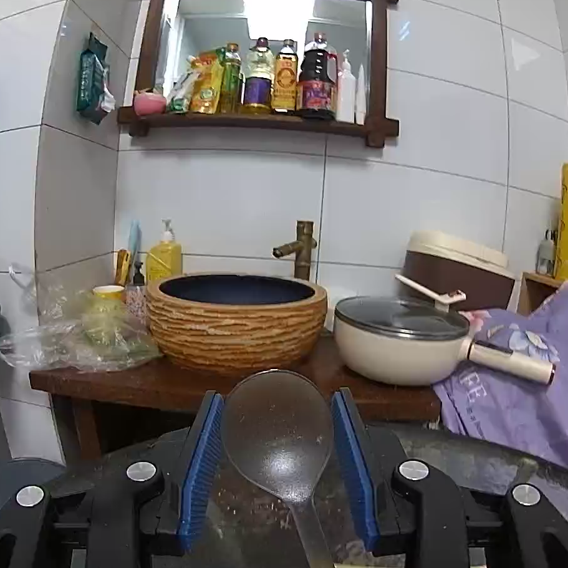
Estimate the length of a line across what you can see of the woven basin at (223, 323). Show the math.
Actual size ≈ 33.6 cm
Edge pixels: (149, 323), (323, 323)
Apparent size = 323 − 149 = 174 px
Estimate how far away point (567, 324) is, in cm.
77.0
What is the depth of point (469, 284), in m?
0.824
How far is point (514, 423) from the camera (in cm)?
59.0
